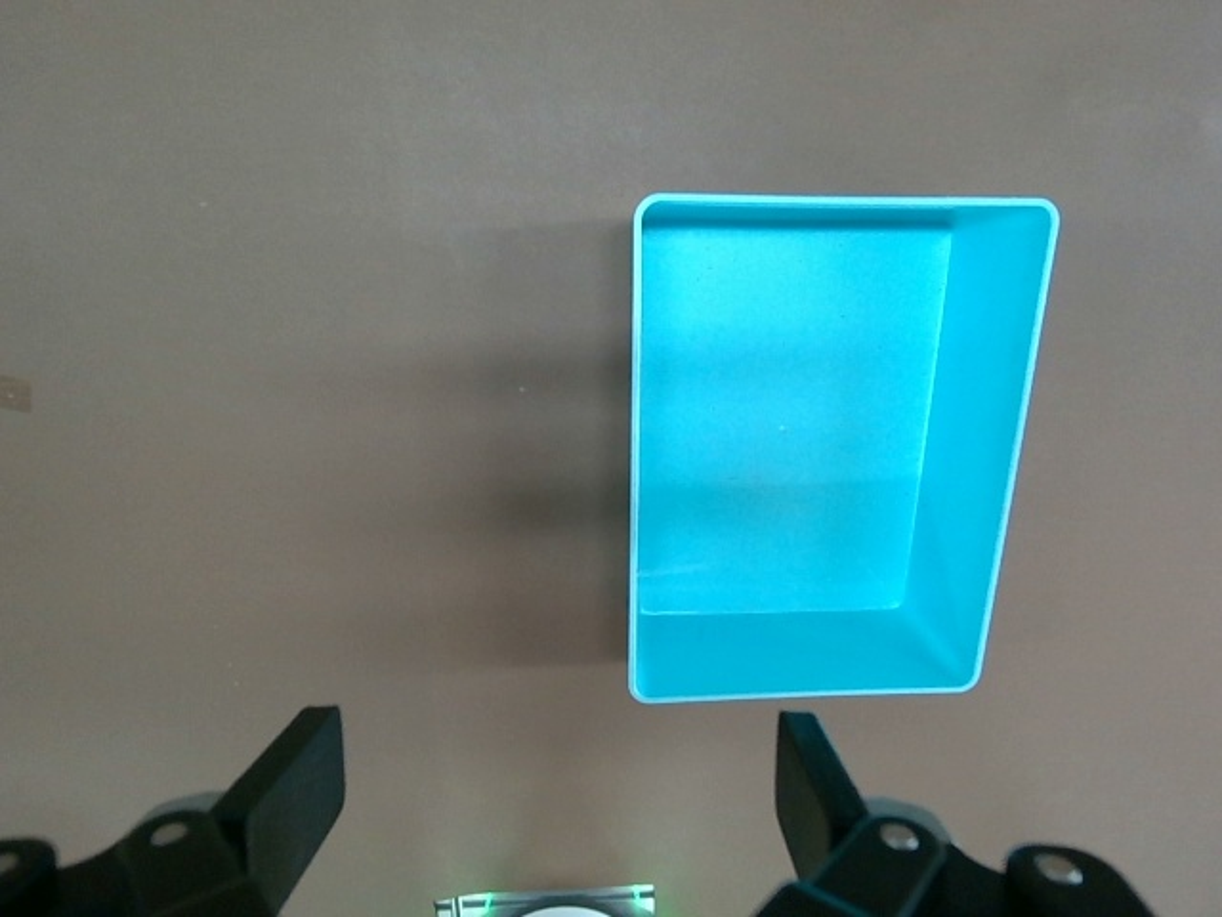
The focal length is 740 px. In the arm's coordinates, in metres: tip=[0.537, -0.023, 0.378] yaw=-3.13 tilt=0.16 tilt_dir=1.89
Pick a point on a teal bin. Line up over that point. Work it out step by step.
Teal bin: at (833, 348)
Spot straight below the gripper: (568, 405)
Offset right in the image ≈ 0.190 m
Offset up in the image ≈ 0.037 m
Image right, in the arm's axes = (cos(yaw), sin(yaw)) = (cos(-3.13), sin(-3.13)) = (-1.000, -0.012)
Image up, in the arm's axes = (-sin(yaw), cos(yaw)) = (0.012, -1.000)
Move = offset right * image right + offset up * image up = 0.190 * (-1.000, -0.012) + 0.037 * (0.012, -1.000) = (-0.190, -0.039) m
New position = tip + move = (0.537, -0.023) + (-0.190, -0.039) = (0.347, -0.062) m
Length of the move = sqrt((-0.190)^2 + (-0.039)^2) = 0.194 m
Lined up already (within 0.02 m)? 0.194 >= 0.02, so no
